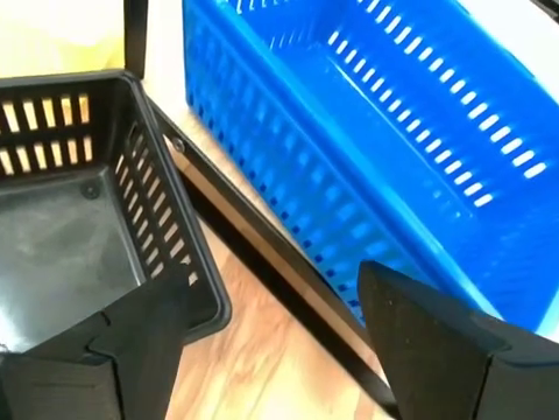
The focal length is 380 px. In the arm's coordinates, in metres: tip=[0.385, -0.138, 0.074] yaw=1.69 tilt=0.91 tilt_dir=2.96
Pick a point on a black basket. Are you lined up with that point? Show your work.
Black basket: pixel (14, 222)
Going straight down, the gripper lands at: (202, 331)
Error right in the image ≈ -0.088 m
Error up in the image ≈ 0.041 m
Image right, in the arm's axes = (cos(yaw), sin(yaw)) = (cos(1.69), sin(1.69)) = (-0.119, 0.993)
Image up, in the arm's axes = (-sin(yaw), cos(yaw)) = (-0.993, -0.119)
Move = error right × image right + error up × image up = -0.088 × (-0.119, 0.993) + 0.041 × (-0.993, -0.119) = (-0.030, -0.092) m
Target = tip + move = (0.385, -0.138) + (-0.030, -0.092) = (0.355, -0.230) m
Length of the move = √((-0.030)² + (-0.092)²) = 0.097 m
Lined up (within 0.02 m)? 0.097 ≥ 0.02, so no
